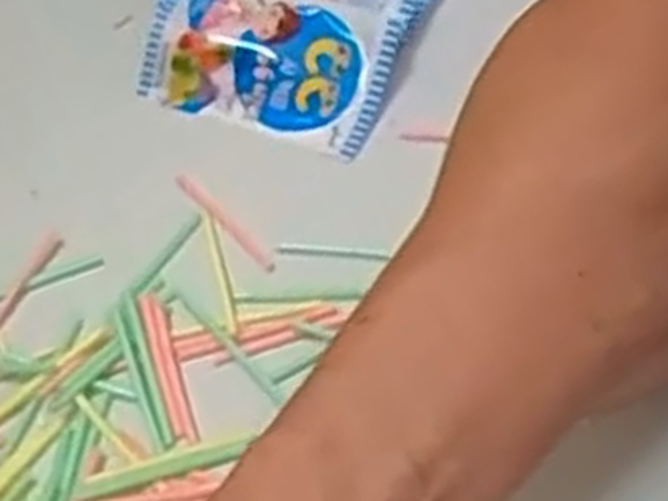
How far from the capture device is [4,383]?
479 mm

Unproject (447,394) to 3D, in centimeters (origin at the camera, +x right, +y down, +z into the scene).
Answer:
(2.9, 3.7, 33.0)

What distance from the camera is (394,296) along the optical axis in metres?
0.341

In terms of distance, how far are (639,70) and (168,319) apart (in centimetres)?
21.0

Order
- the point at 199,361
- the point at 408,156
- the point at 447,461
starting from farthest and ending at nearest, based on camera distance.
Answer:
the point at 408,156 > the point at 199,361 > the point at 447,461

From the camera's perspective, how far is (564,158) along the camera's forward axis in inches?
14.05

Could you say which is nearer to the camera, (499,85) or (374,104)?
(499,85)

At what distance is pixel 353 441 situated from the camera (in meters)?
0.315

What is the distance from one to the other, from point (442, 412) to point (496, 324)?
0.029m

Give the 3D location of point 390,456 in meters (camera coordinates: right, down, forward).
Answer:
(0.014, 0.050, 0.317)

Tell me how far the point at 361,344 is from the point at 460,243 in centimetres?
3.9

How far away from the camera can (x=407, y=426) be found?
1.052 ft

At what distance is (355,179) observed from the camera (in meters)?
0.526

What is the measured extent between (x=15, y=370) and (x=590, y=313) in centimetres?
23.2

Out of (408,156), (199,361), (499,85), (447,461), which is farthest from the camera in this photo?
(408,156)

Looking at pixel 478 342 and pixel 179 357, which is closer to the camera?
pixel 478 342

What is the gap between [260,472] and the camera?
1.012 feet

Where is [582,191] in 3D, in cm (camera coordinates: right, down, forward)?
(6.8, -1.6, 35.3)

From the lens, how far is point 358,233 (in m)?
0.508

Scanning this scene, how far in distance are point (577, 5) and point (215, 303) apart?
184 millimetres

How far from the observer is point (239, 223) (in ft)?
1.682
